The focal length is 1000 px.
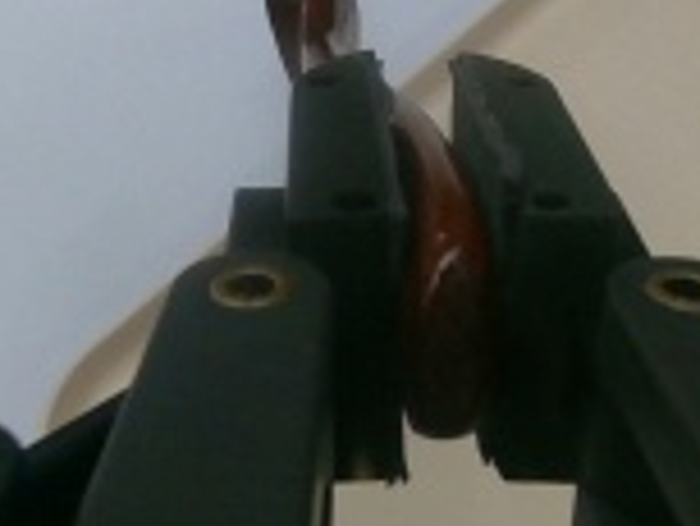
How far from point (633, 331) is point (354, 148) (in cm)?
3.4

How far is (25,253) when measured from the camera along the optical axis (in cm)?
32.1

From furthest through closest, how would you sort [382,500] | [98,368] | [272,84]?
[272,84] → [98,368] → [382,500]

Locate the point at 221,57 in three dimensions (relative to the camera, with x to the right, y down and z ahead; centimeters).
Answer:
(-4.6, -7.5, 35.4)

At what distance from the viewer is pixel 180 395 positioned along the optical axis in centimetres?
6.7

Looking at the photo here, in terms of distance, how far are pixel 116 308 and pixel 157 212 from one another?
0.036 metres

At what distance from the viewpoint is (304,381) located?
0.069 metres

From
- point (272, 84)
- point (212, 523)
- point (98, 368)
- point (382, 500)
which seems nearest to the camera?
point (212, 523)

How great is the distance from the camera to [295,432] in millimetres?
64

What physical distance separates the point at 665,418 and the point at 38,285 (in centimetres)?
27.2

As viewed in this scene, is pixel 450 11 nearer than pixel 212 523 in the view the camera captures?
No

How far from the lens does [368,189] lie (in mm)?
89

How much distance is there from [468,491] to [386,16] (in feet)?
0.575

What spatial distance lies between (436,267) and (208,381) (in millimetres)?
32

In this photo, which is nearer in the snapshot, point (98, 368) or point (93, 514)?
point (93, 514)

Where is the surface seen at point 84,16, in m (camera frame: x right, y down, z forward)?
(-0.104, -0.097, 0.381)

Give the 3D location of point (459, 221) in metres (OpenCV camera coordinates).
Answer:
(0.011, -0.004, 0.097)

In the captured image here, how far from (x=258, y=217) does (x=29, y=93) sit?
0.295 m

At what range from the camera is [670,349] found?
0.238 feet

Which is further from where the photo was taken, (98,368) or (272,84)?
(272,84)

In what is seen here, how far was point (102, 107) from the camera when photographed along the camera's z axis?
0.351 m

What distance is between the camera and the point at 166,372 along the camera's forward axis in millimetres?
70

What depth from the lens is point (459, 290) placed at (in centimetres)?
9.4
